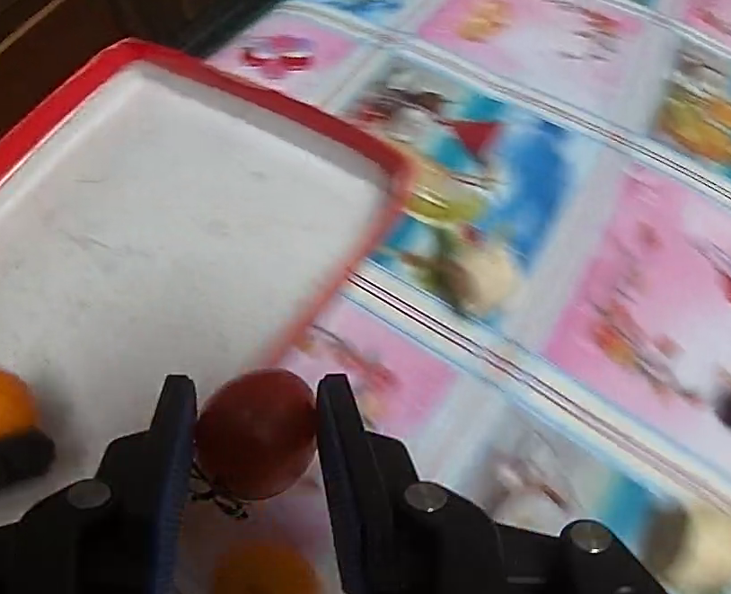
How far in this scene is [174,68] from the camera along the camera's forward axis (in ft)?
0.889

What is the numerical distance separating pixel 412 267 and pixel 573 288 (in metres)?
0.069

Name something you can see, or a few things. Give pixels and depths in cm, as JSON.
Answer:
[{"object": "tablecloth", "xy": [699, 238], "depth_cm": 22.5}]

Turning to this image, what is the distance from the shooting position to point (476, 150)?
261 mm

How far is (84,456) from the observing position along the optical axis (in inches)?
7.53

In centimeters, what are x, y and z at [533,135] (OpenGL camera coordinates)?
(8.8, 7.9, -26.3)

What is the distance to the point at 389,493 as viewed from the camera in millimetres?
83

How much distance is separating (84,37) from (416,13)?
0.824 metres

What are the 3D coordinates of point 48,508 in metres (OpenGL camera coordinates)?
(-0.044, -0.032, -0.067)

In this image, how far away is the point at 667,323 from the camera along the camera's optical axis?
0.681 feet

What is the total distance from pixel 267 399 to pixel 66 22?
0.986 meters

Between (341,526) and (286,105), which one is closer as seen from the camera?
(341,526)

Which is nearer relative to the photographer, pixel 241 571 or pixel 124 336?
pixel 241 571

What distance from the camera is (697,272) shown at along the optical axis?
0.217 m

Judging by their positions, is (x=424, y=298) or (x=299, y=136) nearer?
(x=424, y=298)

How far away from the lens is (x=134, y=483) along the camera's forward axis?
3.10 inches

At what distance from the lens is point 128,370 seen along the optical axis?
20.9 cm

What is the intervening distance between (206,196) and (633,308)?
19.8 cm
